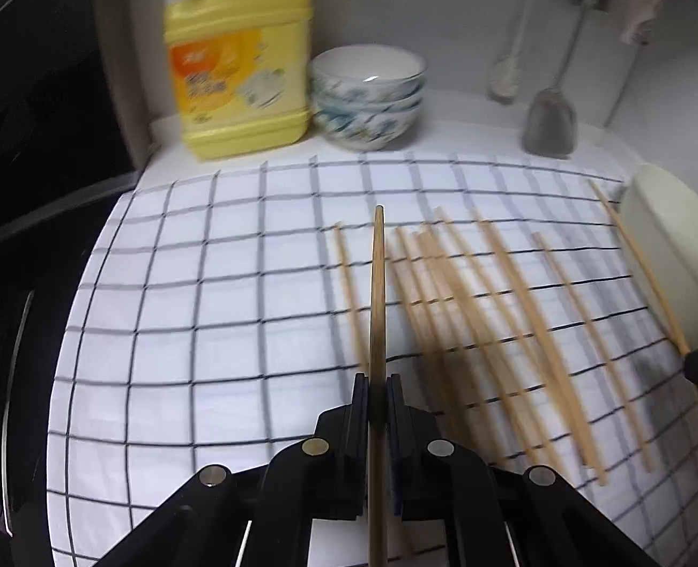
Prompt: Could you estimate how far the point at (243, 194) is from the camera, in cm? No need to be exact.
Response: Roughly 28 cm from the viewpoint.

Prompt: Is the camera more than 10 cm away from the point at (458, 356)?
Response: Yes.

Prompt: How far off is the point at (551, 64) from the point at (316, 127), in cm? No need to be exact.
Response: Roughly 37 cm.

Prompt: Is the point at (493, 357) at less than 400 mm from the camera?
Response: Yes.

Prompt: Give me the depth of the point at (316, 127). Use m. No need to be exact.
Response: Roughly 0.37 m from the viewpoint.

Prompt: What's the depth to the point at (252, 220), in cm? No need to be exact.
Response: 26 cm, roughly.

